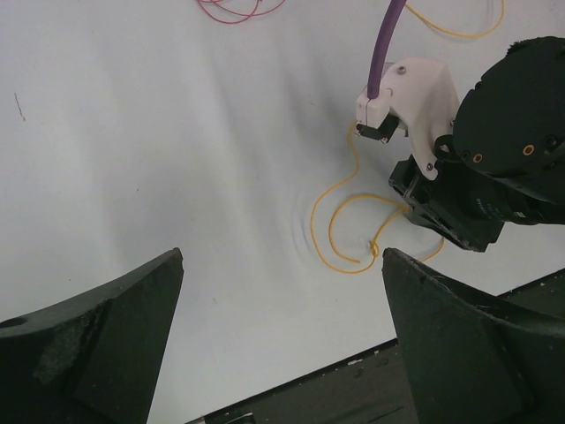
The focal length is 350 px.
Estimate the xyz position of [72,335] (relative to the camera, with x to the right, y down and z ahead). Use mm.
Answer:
(-45, 26, 73)

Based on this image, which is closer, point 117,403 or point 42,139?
point 117,403

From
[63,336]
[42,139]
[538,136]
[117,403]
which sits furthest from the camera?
[42,139]

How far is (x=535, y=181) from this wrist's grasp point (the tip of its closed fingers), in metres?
0.121

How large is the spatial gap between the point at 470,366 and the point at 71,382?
0.291 ft

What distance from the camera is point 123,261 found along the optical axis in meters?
0.309

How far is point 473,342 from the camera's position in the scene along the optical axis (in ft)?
0.257

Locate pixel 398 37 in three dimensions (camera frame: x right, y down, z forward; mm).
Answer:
(125, -196, 378)

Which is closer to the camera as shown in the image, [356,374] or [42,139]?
[42,139]

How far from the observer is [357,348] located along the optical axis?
34.3 cm

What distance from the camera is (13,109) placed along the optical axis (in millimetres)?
302

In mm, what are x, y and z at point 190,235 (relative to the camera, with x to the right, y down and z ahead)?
(-89, 19, 321)

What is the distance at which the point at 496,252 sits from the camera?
14.98 inches

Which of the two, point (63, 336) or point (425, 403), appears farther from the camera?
point (425, 403)

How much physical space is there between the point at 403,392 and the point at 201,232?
0.257 metres

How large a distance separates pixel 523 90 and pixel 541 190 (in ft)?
0.156

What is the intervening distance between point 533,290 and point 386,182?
0.696 ft

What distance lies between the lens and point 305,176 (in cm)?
34.7

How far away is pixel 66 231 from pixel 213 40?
0.745 feet

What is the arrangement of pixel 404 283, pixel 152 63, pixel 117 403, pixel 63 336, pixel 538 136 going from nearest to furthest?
pixel 63 336 → pixel 117 403 → pixel 404 283 → pixel 538 136 → pixel 152 63

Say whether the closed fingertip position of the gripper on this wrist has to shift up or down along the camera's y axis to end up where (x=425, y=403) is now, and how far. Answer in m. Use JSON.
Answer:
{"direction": "down", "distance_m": 0.040}

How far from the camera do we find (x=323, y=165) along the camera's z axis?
35.1 cm

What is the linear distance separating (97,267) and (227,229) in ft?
0.390

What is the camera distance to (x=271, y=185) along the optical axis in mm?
339

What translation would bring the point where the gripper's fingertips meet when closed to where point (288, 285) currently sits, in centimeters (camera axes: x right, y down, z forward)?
(0.5, 5.1, 18.5)

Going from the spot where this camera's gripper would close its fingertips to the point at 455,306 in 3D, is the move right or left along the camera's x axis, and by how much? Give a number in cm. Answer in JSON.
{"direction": "right", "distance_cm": 4.5}

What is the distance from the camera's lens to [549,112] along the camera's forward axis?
0.462ft
